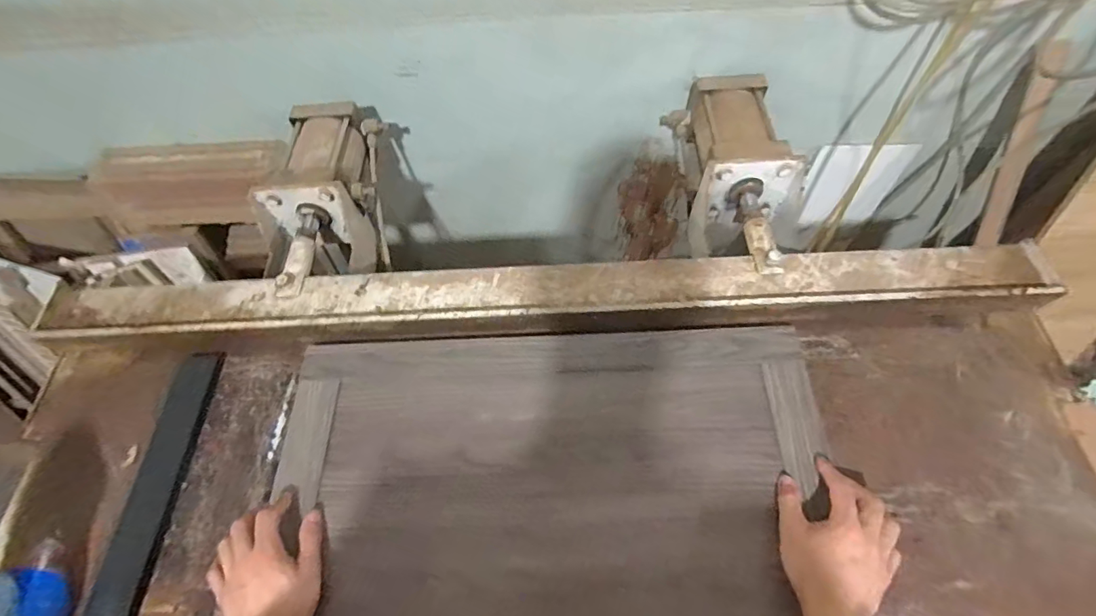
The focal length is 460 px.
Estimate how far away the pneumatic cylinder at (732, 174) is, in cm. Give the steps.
Endpoints: (718, 76), (763, 274)
Real span ≈ 31.6 cm
Span in the image = √((763 - 718)² + (274 - 76)²) = 203 px
Depth = focal length · real span / span in the image = 460 · 31.6 / 203 = 71.6 cm
